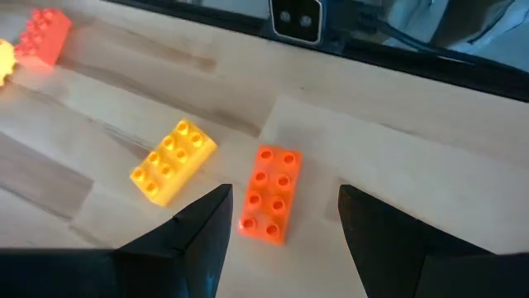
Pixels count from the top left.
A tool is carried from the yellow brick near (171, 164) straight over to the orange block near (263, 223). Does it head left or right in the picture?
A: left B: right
B
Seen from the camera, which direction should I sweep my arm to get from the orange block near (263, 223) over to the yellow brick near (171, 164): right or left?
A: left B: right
A
